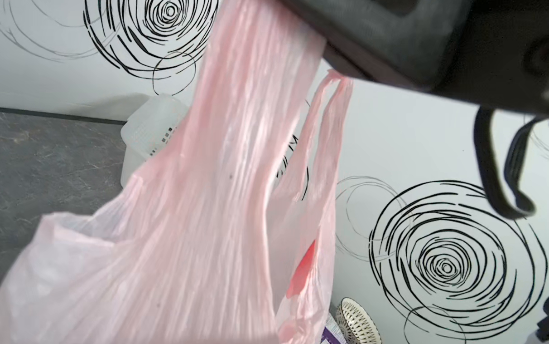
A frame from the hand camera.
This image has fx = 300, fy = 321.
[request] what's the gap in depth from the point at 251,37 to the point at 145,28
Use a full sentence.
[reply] Along the optical axis, the point at 145,28 is offset behind the point at 251,37 by 0.490 m.
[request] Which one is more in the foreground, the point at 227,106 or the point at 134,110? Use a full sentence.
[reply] Between the point at 227,106 and the point at 134,110, the one more in the foreground is the point at 227,106.
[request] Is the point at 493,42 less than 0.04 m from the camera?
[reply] No.
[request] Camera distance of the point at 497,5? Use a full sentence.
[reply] Looking through the camera, the point at 497,5 is about 0.088 m away.
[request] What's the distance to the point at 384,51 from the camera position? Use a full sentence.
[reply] The distance between the lens and the point at 384,51 is 0.087 m.
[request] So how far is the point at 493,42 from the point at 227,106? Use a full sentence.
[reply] The Euclidean distance from the point at 493,42 to the point at 227,106 measures 0.069 m.
